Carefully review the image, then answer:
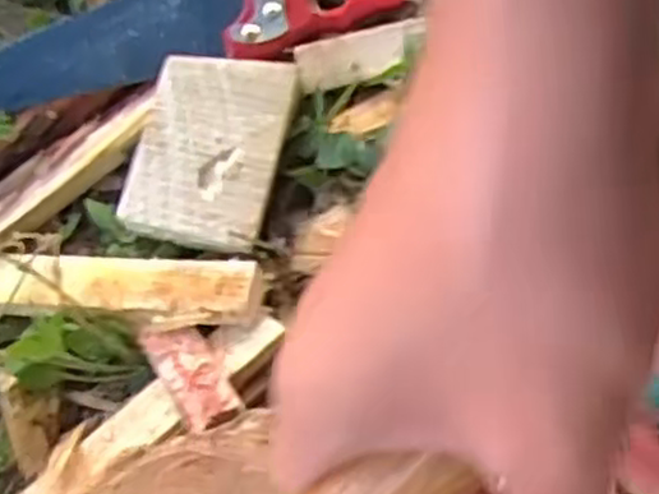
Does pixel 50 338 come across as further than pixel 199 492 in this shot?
Yes

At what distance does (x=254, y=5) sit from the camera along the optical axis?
69.8cm

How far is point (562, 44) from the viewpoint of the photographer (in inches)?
5.88

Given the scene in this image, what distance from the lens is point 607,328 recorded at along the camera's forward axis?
0.158m

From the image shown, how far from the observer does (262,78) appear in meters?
0.647

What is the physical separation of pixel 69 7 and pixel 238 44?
0.154 meters

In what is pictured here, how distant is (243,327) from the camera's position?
59.4 cm

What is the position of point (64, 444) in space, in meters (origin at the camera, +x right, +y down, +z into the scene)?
(-0.166, 0.124, 0.594)

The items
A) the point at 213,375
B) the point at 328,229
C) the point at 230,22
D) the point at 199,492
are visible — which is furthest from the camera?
the point at 230,22

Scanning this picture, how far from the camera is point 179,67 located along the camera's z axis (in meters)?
0.643

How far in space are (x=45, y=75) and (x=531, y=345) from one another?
60.2cm

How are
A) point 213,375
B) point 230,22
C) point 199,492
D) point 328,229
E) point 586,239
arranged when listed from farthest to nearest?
point 230,22 → point 328,229 → point 213,375 → point 199,492 → point 586,239

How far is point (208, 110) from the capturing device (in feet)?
2.091

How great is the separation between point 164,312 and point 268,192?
105 millimetres

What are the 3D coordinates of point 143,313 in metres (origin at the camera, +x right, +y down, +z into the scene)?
(-0.120, 0.043, 0.609)

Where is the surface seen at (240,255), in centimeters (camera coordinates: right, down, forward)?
(-5.8, 0.6, 61.9)

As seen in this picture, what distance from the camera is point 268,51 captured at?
680 millimetres

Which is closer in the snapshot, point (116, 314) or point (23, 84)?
point (116, 314)

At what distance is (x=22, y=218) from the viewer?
2.149 ft

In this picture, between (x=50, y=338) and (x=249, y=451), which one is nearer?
(x=249, y=451)

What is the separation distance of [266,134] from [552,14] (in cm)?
49.5

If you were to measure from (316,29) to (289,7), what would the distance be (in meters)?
0.026

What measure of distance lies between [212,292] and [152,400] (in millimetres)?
76
